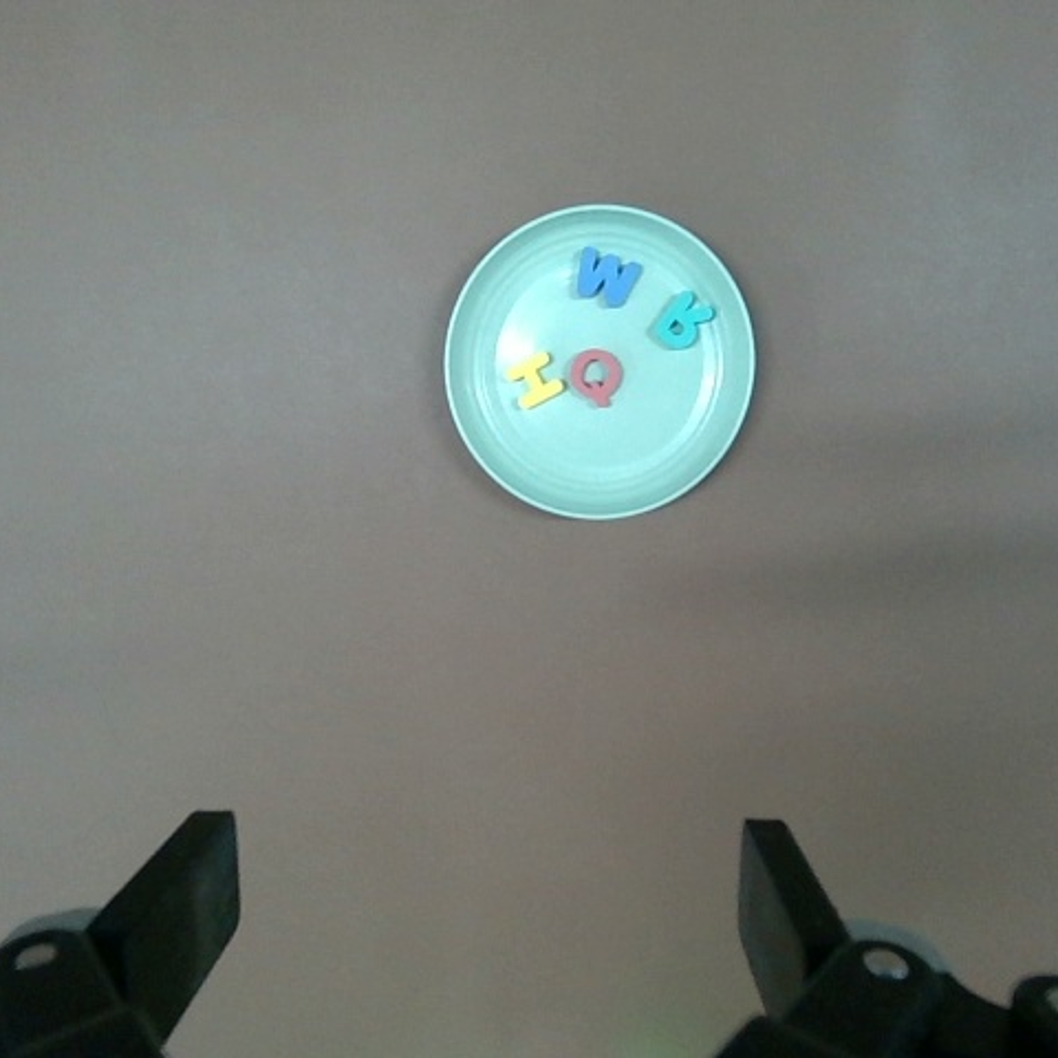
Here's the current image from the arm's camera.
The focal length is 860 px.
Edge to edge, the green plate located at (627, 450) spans 7.9 inches.
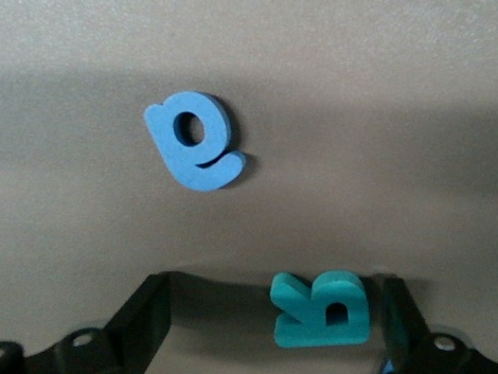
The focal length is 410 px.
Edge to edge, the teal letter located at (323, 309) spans 1.2 inches.
